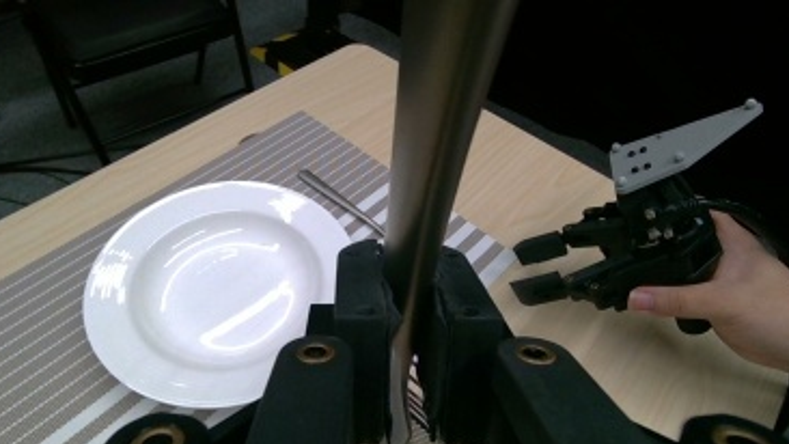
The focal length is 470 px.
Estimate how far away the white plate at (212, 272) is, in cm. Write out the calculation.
Physical size ≈ 20.6 cm
Opposite edges: (131, 387), (284, 188)
Apparent size = √((284 - 131)² + (387 - 188)²) = 251 px
Distance from the camera = focal length · physical size / apparent size = 470 · 20.6 / 251 = 38.6 cm
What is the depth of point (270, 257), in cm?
41.6
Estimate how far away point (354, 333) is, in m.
0.08
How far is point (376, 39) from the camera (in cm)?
171.0
